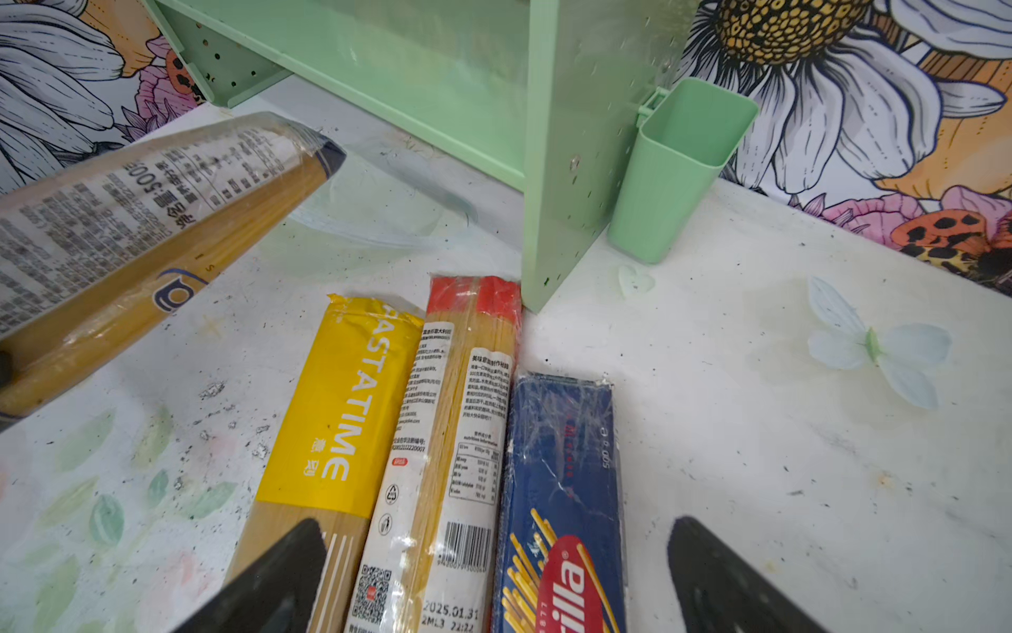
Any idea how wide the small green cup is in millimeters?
About 57 millimetres.
